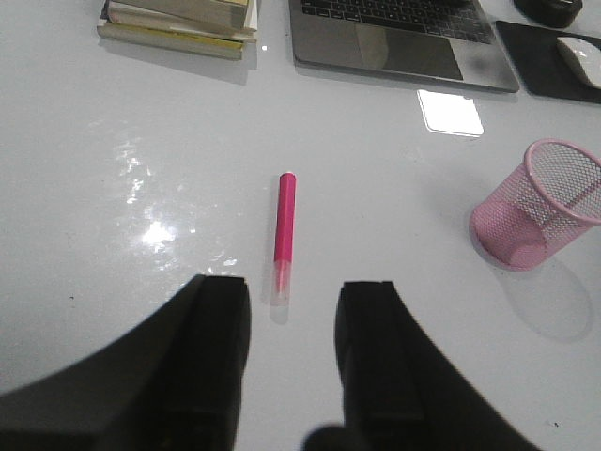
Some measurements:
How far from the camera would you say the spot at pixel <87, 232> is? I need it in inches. Roughly 14.7 in from the viewpoint.
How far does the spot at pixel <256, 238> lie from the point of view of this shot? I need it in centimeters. Roughly 40.6 cm.
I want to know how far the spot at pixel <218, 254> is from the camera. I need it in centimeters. The camera is 38.9 cm from the spot at pixel <218, 254>.
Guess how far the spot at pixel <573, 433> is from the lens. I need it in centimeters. I'd estimate 37.2 cm.
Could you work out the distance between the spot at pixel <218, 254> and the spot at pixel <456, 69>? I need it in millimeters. Somewhere around 409 mm.
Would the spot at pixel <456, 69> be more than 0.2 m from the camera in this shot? Yes
